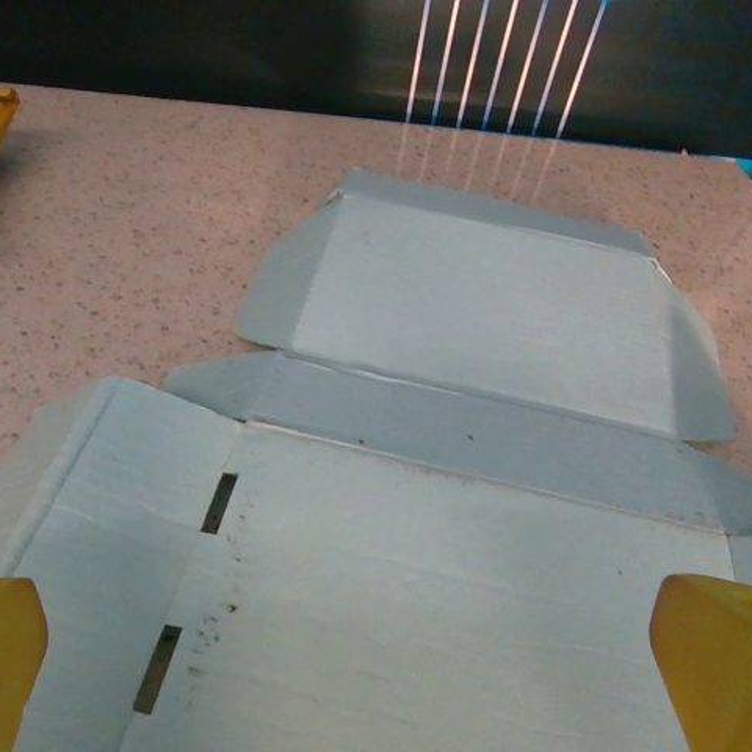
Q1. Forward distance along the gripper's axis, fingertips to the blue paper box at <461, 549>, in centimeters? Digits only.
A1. 6.4

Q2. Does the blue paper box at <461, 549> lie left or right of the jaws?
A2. right

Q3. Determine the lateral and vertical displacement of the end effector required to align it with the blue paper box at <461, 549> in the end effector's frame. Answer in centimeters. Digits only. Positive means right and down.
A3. [3.3, 4.4]

